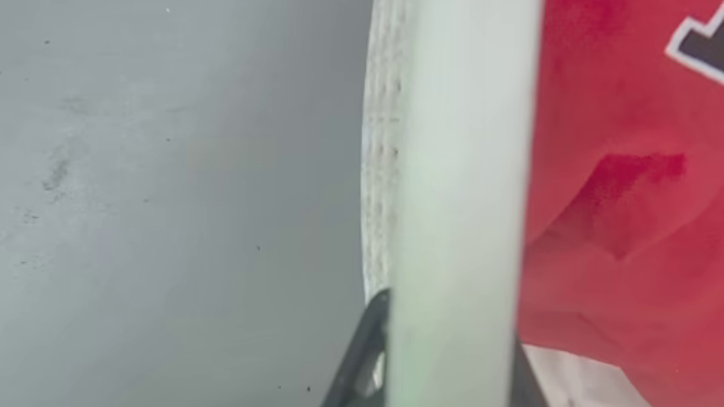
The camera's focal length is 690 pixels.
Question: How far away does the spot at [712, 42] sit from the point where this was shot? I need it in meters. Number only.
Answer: 0.158

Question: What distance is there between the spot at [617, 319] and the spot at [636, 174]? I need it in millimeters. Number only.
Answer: 44

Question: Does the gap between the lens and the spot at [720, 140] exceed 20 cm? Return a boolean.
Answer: false

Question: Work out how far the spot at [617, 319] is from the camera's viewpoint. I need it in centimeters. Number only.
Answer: 17.8

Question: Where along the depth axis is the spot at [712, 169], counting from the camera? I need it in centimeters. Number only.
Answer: 15.7

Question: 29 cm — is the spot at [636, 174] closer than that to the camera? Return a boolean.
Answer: true

